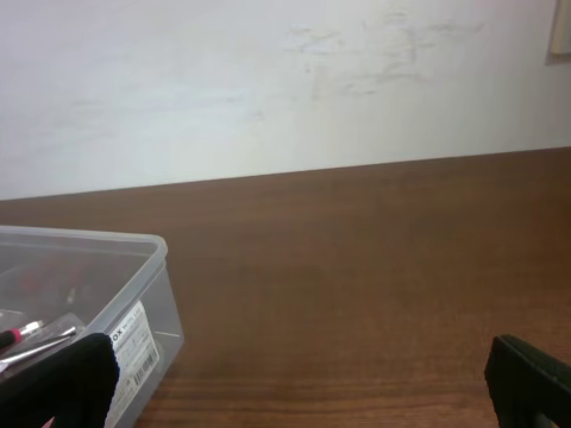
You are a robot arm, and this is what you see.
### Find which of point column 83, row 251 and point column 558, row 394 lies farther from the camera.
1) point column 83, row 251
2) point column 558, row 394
1

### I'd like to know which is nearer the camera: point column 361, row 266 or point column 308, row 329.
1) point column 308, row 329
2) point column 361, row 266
1

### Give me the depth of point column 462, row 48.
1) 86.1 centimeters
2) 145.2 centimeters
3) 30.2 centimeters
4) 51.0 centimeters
4

